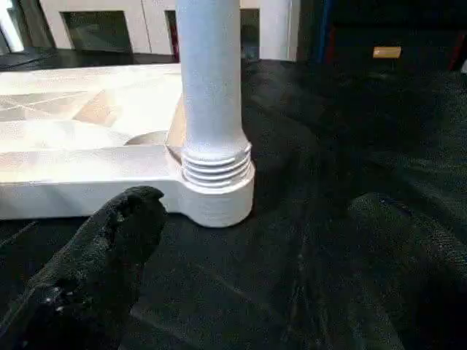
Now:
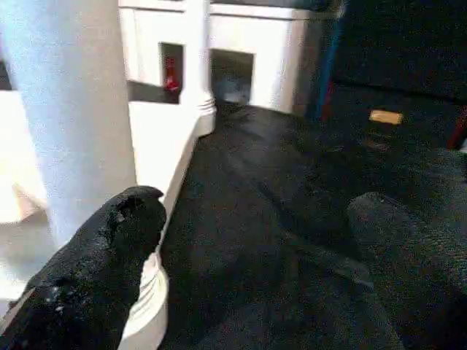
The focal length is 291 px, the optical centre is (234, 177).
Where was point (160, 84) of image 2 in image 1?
[169, 53]
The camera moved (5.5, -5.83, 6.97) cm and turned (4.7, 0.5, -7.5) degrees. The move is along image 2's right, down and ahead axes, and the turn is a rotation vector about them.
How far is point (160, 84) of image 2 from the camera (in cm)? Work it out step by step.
Match in image 1: (169, 53)
Lens distortion: small
Without the rotation = (169, 53) rotated by (-4.7, -0.5, 7.5) degrees = (183, 73)
Shift in x = 183 - 160 = 23 px
Pixels from centre = 183 - 234 = -51 px
Depth = (focal length · move right - pixels from centre · move ahead) / shift = (291 · 5.5 - (-51) · 6.97) / 23 = (1600.5 - (-355.47)) / 23 = 1955.97 / 23 = 85.0 cm
